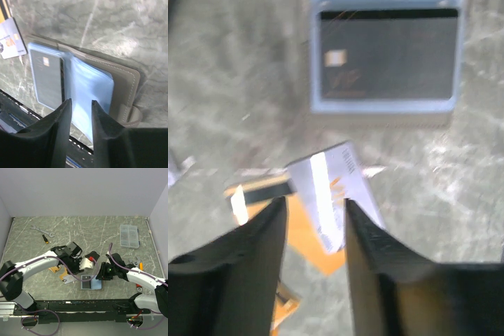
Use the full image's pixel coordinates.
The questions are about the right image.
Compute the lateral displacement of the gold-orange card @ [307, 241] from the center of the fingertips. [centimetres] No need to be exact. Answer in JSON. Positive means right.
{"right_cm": -1}
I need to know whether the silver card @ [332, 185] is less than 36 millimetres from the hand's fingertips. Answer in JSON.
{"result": false}
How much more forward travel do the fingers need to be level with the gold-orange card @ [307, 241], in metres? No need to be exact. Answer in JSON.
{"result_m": 0.03}
